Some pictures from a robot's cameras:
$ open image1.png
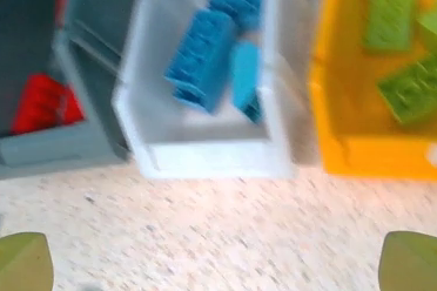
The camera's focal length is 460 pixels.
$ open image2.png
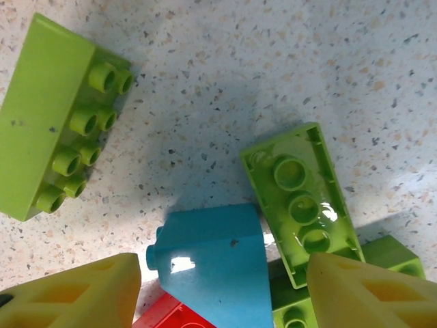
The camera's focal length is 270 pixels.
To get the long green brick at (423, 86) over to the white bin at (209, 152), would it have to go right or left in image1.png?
left

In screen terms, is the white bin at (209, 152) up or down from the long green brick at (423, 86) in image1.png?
down

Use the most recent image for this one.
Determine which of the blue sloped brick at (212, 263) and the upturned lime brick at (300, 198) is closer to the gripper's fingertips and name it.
blue sloped brick

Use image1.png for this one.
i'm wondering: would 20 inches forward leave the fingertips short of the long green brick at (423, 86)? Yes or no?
no

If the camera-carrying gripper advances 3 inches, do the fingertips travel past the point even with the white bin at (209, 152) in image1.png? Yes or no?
no

